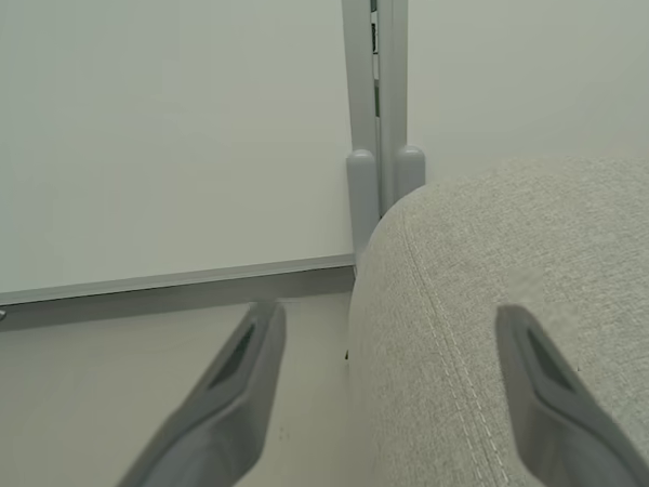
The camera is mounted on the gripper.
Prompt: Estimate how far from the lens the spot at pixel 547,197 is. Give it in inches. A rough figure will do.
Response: about 12 in

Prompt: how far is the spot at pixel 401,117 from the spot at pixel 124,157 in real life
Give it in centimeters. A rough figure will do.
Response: about 36 cm

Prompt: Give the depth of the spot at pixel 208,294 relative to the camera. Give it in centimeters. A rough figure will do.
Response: about 86 cm

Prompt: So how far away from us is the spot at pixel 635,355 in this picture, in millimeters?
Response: about 188 mm

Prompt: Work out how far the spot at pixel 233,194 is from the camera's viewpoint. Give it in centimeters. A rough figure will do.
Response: about 73 cm

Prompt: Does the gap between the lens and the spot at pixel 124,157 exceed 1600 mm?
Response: no

